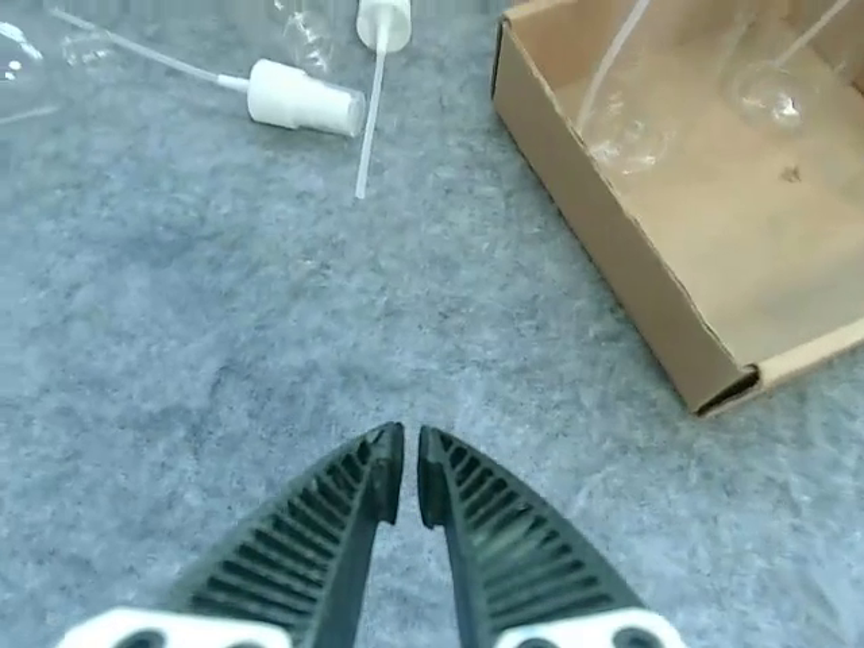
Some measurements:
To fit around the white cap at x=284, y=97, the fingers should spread 1.9 cm.
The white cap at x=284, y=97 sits 23.3 cm from the camera.
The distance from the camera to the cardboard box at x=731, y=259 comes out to 22.4 cm.
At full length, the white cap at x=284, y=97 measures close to 4.4 cm.
